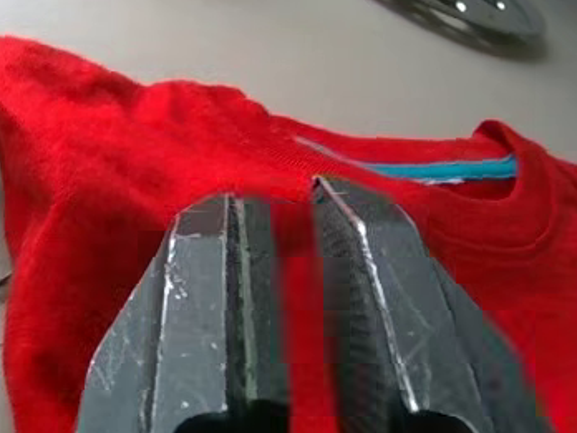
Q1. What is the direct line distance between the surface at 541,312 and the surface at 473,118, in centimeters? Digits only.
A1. 10.3

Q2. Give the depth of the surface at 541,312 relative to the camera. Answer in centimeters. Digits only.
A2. 20.9

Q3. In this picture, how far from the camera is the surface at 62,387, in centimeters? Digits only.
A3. 11.5

